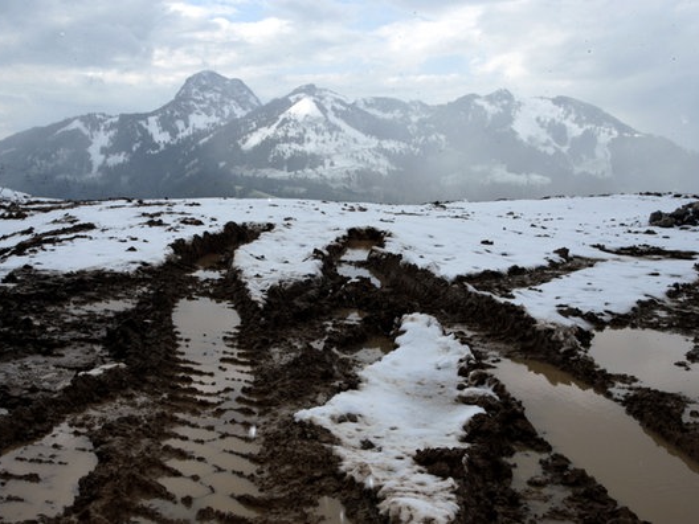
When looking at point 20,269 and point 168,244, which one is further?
point 168,244

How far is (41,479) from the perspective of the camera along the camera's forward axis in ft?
23.0

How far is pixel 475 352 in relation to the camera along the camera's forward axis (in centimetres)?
1358

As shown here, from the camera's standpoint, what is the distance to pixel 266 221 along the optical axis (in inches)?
1278

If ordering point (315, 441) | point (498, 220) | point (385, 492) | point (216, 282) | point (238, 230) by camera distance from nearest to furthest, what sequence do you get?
point (385, 492), point (315, 441), point (216, 282), point (238, 230), point (498, 220)

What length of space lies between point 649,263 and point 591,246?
5.41 meters

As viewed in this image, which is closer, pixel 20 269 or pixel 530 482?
pixel 530 482

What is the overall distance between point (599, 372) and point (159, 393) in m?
9.99

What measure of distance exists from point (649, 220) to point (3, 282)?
46283mm

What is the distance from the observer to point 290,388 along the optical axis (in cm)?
1062

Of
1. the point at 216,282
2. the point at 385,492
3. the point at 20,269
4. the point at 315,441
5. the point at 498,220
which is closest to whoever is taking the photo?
the point at 385,492

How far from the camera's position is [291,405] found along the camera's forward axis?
995cm

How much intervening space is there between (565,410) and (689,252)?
24.8 meters

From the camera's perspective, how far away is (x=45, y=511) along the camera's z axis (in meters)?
6.34

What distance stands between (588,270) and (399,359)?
48.0ft

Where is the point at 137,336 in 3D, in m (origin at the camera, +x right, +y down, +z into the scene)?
(-5.39, 1.89, 12.46)

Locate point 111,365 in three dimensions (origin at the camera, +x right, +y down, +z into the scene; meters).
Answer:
(-5.12, 2.23, 10.55)

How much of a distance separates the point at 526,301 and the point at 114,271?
14506mm

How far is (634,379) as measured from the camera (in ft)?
39.3

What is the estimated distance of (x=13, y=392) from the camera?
9119 mm

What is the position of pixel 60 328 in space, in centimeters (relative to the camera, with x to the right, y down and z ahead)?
(-745, 172, 1255)

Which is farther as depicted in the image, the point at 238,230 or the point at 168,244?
the point at 238,230

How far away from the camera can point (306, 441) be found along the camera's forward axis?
8347 millimetres
